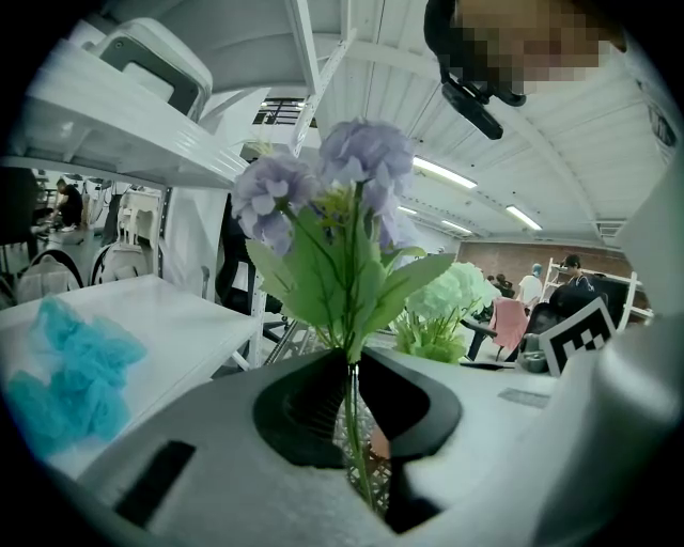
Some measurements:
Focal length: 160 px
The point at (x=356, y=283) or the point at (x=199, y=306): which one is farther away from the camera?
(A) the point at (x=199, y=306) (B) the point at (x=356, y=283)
(A)
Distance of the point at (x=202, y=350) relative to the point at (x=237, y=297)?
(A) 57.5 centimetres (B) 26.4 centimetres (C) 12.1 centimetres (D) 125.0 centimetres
(A)
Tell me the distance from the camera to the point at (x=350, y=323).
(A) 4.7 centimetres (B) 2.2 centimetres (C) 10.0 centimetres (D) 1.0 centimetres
(C)
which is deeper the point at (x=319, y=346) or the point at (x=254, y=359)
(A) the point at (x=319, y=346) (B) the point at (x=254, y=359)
(B)
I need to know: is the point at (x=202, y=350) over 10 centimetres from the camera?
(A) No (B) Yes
(B)
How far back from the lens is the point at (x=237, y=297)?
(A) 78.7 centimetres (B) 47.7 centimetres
(A)
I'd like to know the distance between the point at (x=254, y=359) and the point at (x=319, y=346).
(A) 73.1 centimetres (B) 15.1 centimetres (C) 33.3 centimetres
(C)
